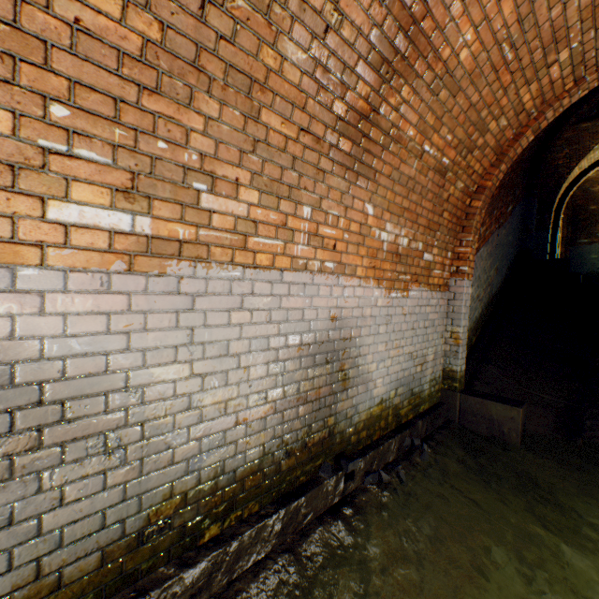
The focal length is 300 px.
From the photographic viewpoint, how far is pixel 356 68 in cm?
203

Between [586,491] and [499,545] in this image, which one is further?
[586,491]

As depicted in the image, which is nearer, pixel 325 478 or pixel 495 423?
pixel 325 478

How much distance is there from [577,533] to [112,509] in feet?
13.3

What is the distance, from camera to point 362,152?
2406 millimetres

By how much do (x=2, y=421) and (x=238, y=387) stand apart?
1054 mm

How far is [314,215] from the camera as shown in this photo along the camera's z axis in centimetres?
221

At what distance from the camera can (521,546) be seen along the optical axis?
2.53 metres

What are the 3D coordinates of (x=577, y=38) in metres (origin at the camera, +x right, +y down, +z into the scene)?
(2.57, -2.42, 2.78)

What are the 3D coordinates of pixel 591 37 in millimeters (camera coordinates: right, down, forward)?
(2747, -2457, 2812)

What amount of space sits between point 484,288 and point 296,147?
5066 mm

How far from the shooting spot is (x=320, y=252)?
2303 mm

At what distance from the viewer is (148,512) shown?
5.05 feet

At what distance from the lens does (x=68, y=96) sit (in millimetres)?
1173

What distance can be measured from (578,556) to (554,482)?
3.40 ft

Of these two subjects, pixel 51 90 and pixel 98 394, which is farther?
pixel 98 394

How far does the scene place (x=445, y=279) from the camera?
163 inches

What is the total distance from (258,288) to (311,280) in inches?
19.3

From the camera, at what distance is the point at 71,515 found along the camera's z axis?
4.30ft

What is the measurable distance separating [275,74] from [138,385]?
1.85m

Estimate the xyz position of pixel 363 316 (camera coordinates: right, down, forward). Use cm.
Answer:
(60, 16, 280)

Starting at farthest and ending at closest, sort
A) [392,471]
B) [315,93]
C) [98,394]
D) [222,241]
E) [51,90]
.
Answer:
[392,471] → [315,93] → [222,241] → [98,394] → [51,90]

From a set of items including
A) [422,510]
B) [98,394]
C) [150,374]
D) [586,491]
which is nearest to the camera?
[98,394]
